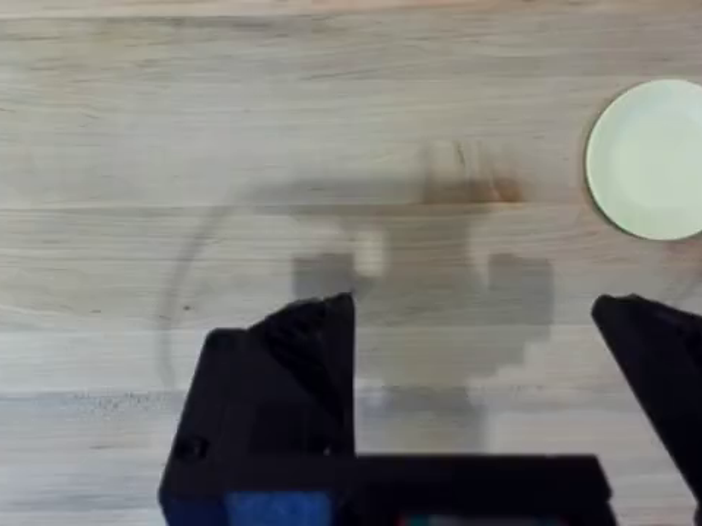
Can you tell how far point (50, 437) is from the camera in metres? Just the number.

0.405

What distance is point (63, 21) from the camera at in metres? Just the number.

0.390

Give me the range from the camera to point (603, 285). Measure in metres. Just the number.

0.396

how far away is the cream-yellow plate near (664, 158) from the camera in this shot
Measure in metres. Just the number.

0.386

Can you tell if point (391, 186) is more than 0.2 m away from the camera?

Yes

